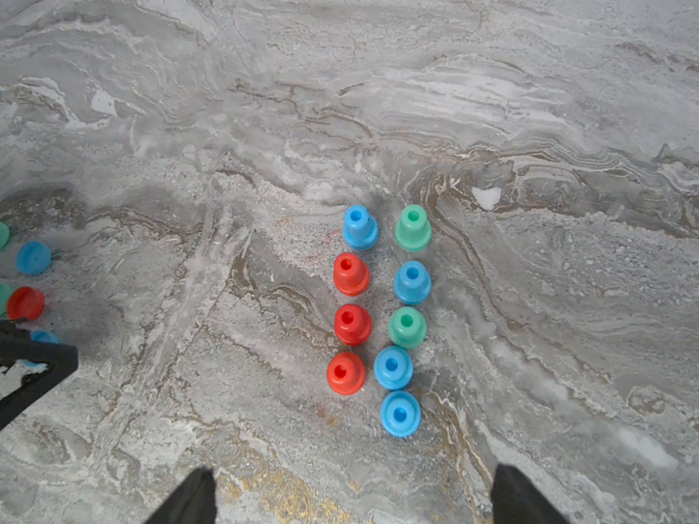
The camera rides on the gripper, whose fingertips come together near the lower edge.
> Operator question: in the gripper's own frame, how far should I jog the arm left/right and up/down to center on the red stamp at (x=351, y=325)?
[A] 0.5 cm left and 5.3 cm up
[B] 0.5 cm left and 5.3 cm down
[B] 0.5 cm left and 5.3 cm down
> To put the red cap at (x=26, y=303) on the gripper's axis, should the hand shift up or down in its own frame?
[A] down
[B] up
[A] down
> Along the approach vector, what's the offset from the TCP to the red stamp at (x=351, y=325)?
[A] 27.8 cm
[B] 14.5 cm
[B] 14.5 cm
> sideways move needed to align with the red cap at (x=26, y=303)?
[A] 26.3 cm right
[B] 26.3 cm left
[B] 26.3 cm left
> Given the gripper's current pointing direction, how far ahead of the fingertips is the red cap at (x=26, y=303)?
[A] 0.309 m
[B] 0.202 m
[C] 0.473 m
[B] 0.202 m
